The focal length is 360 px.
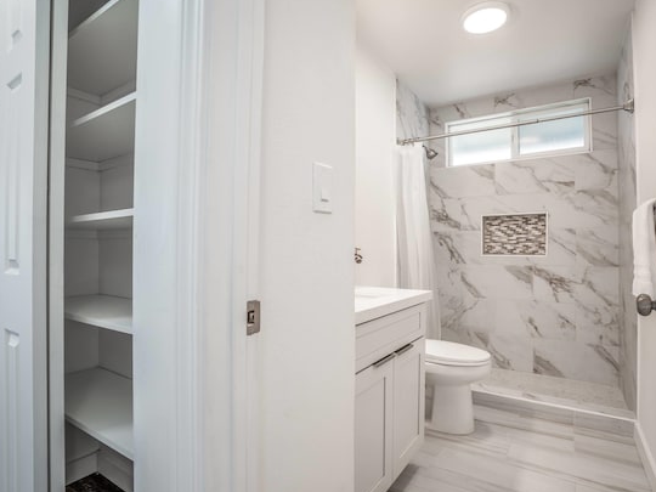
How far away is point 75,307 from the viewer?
1.26 meters

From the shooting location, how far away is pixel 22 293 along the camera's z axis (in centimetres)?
106

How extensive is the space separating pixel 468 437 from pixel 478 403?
455 millimetres

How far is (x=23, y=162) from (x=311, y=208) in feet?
2.76

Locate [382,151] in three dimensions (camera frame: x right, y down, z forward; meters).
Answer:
(0.40, -0.69, 2.63)

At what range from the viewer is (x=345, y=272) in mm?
1061

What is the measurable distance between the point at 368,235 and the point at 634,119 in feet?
5.56

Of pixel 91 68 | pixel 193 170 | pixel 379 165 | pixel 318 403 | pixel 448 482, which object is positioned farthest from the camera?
pixel 379 165

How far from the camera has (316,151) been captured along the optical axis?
0.95 m

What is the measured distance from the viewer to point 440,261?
11.2 ft

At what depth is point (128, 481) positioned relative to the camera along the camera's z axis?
132cm

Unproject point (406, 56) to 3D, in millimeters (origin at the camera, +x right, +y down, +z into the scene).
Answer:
(568, -1363, 2594)

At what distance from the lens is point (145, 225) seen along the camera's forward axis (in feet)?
2.38

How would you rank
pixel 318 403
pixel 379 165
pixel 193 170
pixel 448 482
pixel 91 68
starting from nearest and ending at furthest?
pixel 193 170, pixel 318 403, pixel 91 68, pixel 448 482, pixel 379 165

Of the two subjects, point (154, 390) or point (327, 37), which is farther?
point (327, 37)

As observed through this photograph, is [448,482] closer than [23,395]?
No

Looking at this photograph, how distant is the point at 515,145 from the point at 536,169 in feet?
0.95

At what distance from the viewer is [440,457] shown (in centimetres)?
192

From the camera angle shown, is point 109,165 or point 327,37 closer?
point 327,37

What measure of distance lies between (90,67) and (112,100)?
16cm

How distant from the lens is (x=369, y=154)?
98.0 inches

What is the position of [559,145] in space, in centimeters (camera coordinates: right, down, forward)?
(193, -84, 294)

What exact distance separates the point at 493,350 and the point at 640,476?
1454 millimetres
